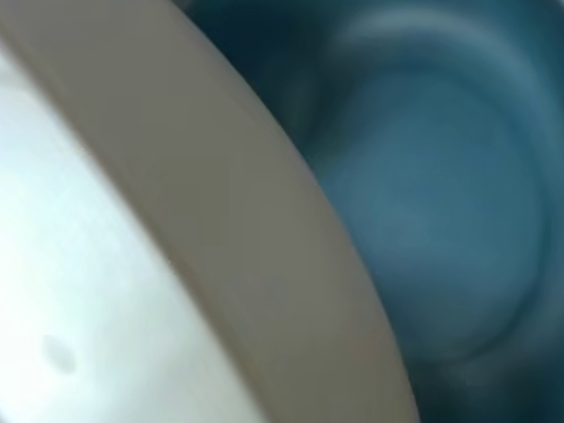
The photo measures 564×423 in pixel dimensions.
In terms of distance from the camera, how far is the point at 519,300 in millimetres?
207

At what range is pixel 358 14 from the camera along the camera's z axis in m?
0.231

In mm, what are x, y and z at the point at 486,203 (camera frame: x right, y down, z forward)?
(74, -3, 213)

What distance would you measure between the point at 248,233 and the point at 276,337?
0.44 inches

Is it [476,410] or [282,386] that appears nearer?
[282,386]

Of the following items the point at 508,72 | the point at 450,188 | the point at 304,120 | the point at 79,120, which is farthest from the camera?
the point at 304,120

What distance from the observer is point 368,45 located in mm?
234

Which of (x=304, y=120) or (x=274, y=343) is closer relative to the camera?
(x=274, y=343)

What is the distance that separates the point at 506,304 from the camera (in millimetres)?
211

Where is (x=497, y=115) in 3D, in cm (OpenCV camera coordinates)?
(7.5, -3.4, 20.5)

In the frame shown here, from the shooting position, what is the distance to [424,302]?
23.3cm

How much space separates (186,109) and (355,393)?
0.036 metres

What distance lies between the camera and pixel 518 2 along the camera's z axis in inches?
7.61

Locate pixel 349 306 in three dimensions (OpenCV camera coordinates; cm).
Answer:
(0.8, 1.1, 7.2)

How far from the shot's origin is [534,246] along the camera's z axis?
0.661 feet

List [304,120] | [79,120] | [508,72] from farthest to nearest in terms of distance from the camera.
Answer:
1. [304,120]
2. [508,72]
3. [79,120]

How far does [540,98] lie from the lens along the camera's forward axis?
7.58 inches

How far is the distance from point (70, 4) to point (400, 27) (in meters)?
0.177

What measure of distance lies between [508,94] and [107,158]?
0.175 metres

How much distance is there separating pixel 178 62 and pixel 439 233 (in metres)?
0.173

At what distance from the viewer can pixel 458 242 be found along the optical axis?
222 millimetres

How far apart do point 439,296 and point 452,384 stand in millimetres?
34

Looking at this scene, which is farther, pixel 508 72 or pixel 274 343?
pixel 508 72
